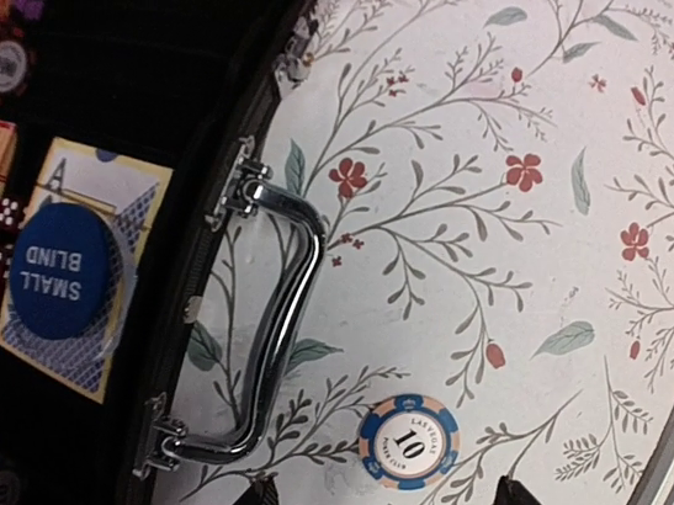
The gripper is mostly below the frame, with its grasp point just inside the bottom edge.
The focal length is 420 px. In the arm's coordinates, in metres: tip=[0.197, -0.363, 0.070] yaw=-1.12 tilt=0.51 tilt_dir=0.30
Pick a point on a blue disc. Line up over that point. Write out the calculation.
Blue disc: at (59, 274)
Where the gripper would land: (374, 433)
Error right in the image ~ -0.109 m
Error up in the image ~ 0.059 m
Image right, in the arm's axes = (cos(yaw), sin(yaw)) = (cos(-1.12), sin(-1.12)) = (0.436, -0.900)
Image up, in the arm's axes = (-sin(yaw), cos(yaw)) = (0.900, 0.436)
Move = error right * image right + error up * image up = -0.109 * (0.436, -0.900) + 0.059 * (0.900, 0.436) = (0.006, 0.124) m
Goal = tip + move = (0.197, -0.363) + (0.006, 0.124) = (0.203, -0.239) m
Distance to move = sqrt(0.006**2 + 0.124**2) = 0.124 m
Lined up to begin with (within 0.02 m)? 0.124 >= 0.02, so no
